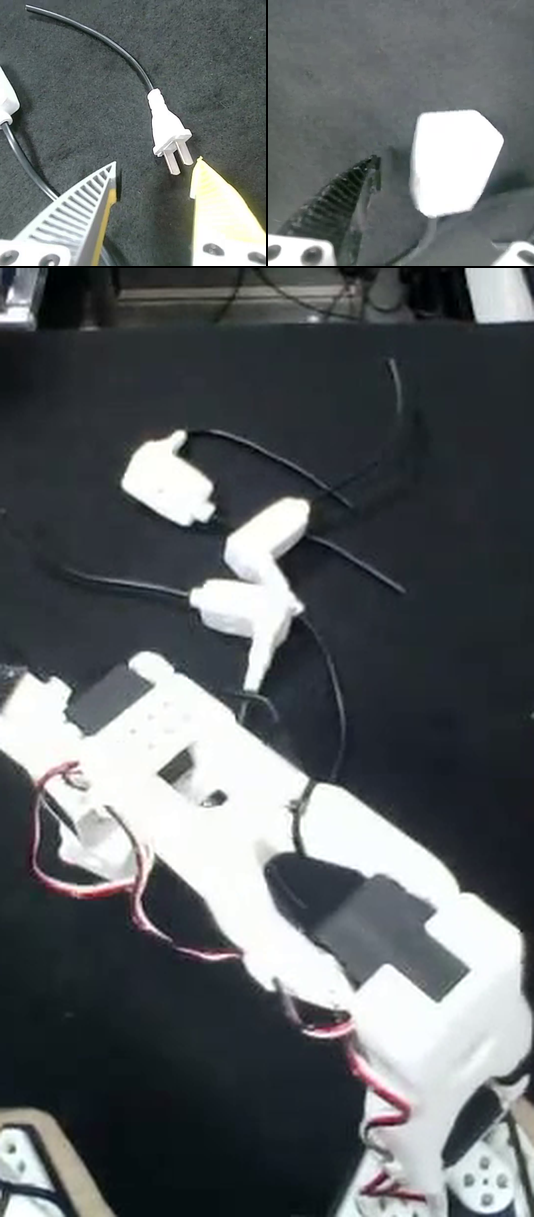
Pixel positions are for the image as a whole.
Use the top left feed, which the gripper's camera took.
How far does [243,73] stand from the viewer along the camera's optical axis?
0.16 metres

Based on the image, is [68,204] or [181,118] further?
[181,118]

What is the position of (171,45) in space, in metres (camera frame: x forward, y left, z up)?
(0.173, -0.026, 0.060)

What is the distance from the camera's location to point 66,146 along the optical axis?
168 millimetres

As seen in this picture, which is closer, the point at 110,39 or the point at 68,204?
the point at 68,204

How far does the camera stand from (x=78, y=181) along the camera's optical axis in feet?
0.53

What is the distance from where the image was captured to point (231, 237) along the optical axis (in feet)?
0.26

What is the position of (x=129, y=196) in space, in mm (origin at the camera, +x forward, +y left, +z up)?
(152, 2, -38)

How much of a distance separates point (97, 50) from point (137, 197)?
107 millimetres

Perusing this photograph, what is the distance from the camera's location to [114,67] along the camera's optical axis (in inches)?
6.95

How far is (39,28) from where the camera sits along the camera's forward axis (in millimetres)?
198

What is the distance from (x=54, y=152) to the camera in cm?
16.8

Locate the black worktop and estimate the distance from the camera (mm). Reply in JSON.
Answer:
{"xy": [247, 66], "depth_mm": 159}

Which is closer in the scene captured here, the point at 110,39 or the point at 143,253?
the point at 143,253

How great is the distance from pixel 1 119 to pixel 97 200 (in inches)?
4.13

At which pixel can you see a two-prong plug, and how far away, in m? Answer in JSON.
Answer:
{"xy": [169, 130], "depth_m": 0.140}

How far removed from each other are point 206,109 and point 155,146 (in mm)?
39

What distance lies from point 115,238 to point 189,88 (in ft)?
0.33

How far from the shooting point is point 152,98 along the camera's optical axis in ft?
0.51
